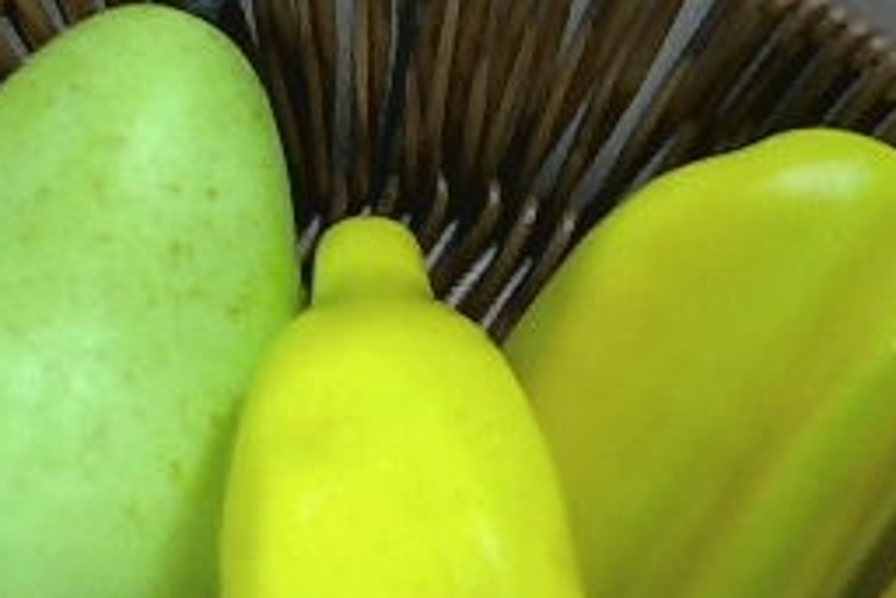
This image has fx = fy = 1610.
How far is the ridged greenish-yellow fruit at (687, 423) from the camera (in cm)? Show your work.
Physical span ≈ 4.8 cm
Opposite edges: (530, 308), (871, 559)
Span in the image = √((871 − 530)² + (559 − 308)²) = 423 px
Distance = focal length × physical span ÷ span in the image = 1610 × 4.8 ÷ 423 = 18.3 cm
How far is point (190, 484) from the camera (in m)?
0.17
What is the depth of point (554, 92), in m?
0.23
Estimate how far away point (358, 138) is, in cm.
23.8
